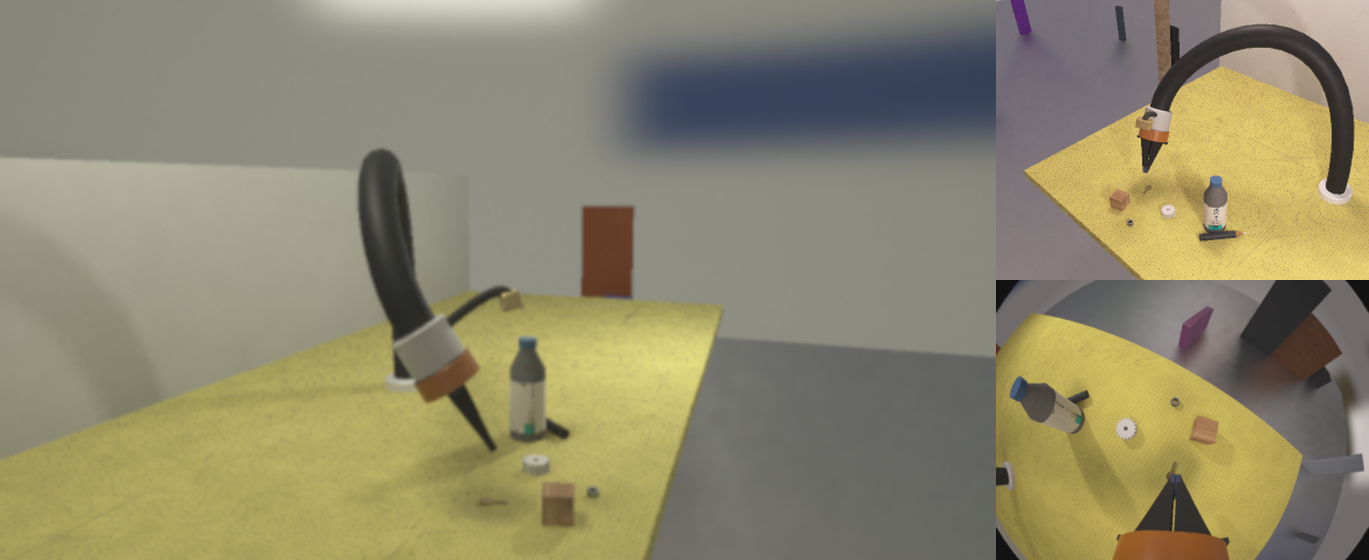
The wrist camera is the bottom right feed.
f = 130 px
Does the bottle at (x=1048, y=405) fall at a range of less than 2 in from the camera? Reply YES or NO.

NO

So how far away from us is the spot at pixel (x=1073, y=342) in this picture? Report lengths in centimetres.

The range from the camera to the spot at pixel (x=1073, y=342) is 26.3 cm.

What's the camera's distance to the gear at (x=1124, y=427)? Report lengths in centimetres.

The z-distance from the camera to the gear at (x=1124, y=427) is 21.9 cm.

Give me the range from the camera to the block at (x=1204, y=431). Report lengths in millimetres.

The block at (x=1204, y=431) has a depth from the camera of 216 mm.

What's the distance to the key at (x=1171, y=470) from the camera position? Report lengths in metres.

The camera is separated from the key at (x=1171, y=470) by 0.226 m.

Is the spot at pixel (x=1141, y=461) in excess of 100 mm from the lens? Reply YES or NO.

YES

